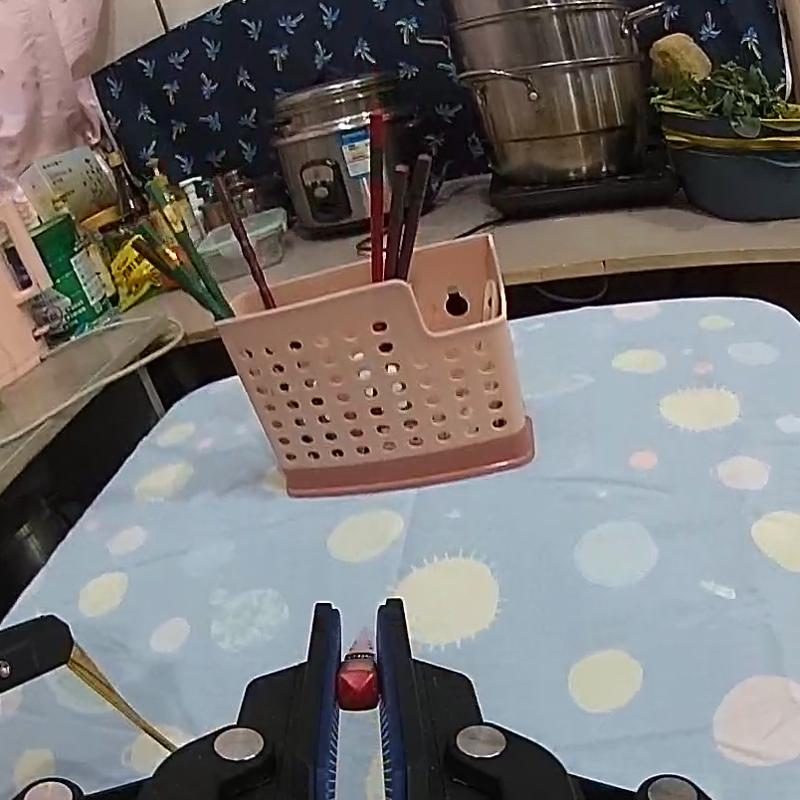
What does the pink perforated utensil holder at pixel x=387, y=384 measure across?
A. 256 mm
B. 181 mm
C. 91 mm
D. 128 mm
B
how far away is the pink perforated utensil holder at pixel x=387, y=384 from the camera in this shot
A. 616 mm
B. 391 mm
B
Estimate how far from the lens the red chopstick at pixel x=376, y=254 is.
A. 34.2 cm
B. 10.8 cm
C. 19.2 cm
A
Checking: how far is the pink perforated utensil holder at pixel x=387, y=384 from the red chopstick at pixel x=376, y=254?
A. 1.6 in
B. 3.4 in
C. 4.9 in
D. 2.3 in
B
